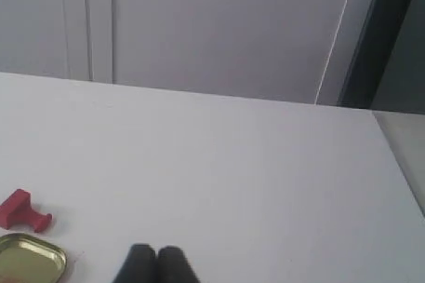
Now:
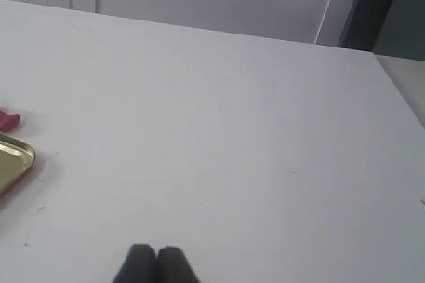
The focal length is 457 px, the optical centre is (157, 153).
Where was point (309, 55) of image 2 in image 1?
[310, 119]
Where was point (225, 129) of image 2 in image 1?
[231, 215]
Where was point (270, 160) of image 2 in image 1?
[271, 248]
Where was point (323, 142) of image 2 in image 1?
[320, 224]
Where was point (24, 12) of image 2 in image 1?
[48, 90]
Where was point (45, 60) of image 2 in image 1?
[69, 146]
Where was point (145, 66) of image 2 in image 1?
[158, 145]
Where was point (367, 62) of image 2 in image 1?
[366, 123]
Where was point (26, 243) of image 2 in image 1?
out of view
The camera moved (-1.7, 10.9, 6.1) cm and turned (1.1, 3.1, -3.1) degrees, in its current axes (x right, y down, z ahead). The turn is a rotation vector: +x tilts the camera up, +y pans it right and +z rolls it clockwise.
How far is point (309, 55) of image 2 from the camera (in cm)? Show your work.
Match in image 1: (310, 119)
Lens distortion: small
With the camera's turn undone = (310, 119) rotated by (-1.1, -3.1, 3.1) degrees = (284, 136)
Shift in y = 136 - 55 = 81 px
Pixels from centre = 136 - 153 = -17 px
Depth = (focal length · move down - pixels from centre · move ahead) / shift = (457 · 10.9 - (-17) · 6.1) / 81 = (4981.3 - (-103.7)) / 81 = 5085 / 81 = 62.8 cm
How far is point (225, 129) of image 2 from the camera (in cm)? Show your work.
Match in image 1: (231, 215)
Lens distortion: small
With the camera's turn undone = (231, 215) rotated by (-1.1, -3.1, 3.1) degrees = (202, 227)
Shift in y = 227 - 129 = 98 px
Pixels from centre = 227 - 153 = 74 px
Depth = (focal length · move down - pixels from centre · move ahead) / shift = (457 · 10.9 - 74 · 6.1) / 98 = (4981.3 - 451.4) / 98 = 4529.9 / 98 = 46.2 cm
